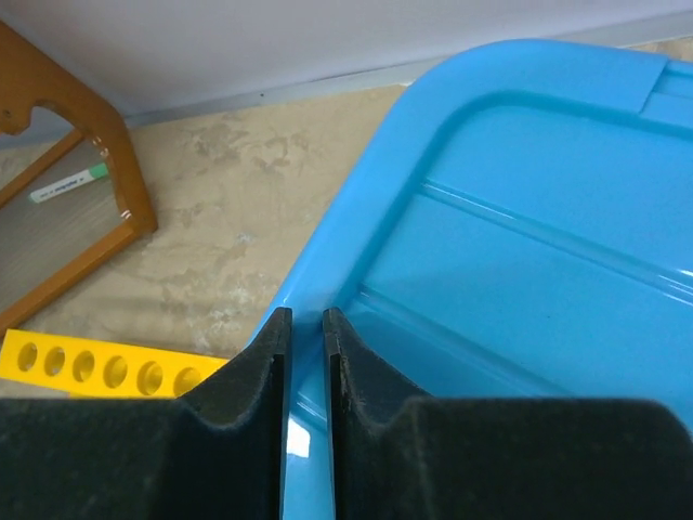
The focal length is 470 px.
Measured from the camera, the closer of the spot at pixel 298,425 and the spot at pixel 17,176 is the spot at pixel 298,425.
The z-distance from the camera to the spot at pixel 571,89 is 16 cm.
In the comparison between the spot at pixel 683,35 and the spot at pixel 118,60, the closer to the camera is the spot at pixel 683,35.
